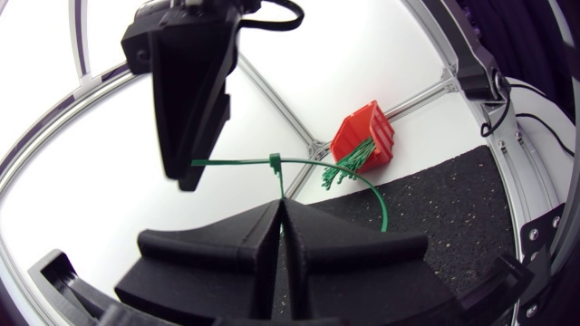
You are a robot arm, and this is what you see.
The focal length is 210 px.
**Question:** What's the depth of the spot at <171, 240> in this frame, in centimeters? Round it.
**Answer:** About 4 centimeters

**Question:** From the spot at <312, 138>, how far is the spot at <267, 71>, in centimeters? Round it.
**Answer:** About 38 centimeters

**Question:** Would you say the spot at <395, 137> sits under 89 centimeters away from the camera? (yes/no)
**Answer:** Yes

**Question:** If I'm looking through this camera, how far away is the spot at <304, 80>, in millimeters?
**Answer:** About 839 millimeters

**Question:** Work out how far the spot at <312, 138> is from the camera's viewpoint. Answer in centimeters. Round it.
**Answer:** About 99 centimeters

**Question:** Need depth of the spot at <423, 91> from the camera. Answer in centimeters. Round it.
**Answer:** About 58 centimeters

